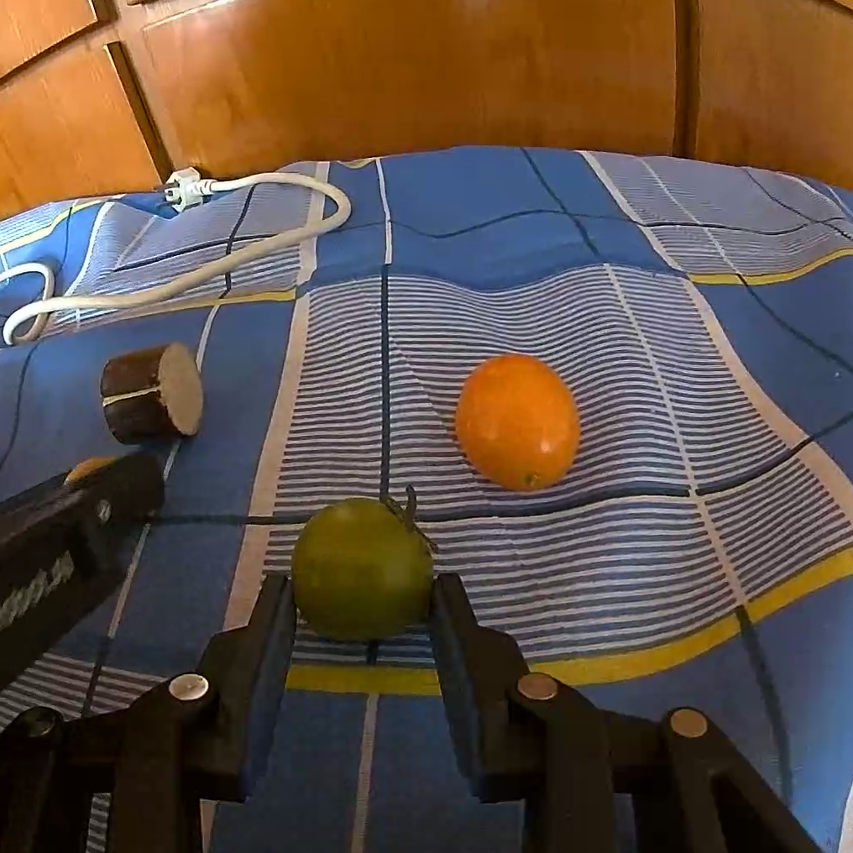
When passing the green tomato @ <363, 579> over to the orange fruit @ <517, 421>, does the object travel rightward in the photo? -> Yes.
With a horizontal ruler's zero at the left edge of the photo, which has the smaller reading, the orange fruit @ <517, 421> or the green tomato @ <363, 579>? -> The green tomato.
